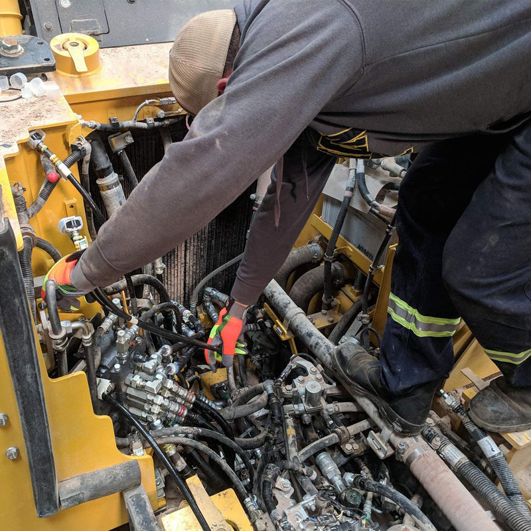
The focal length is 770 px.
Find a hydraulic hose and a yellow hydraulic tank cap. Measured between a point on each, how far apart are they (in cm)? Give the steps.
Hydraulic hose: pixel (336, 235), depth: about 248.1 cm
Yellow hydraulic tank cap: pixel (75, 54), depth: about 213.5 cm
Difference in the image plane: about 89.9 cm
Depth difference = 248.1 - 213.5 = 34.6 cm
Distance = sqrt(difference in the image plane^2 + depth difference^2) = sqrt(89.9^2 + 34.6^2) = 96.3 cm
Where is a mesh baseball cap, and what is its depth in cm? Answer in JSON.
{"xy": [200, 58], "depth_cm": 175.6}
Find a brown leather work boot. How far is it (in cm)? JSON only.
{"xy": [374, 389], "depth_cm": 219.0}
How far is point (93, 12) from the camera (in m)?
2.323
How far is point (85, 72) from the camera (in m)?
2.161
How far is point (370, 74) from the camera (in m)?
1.575
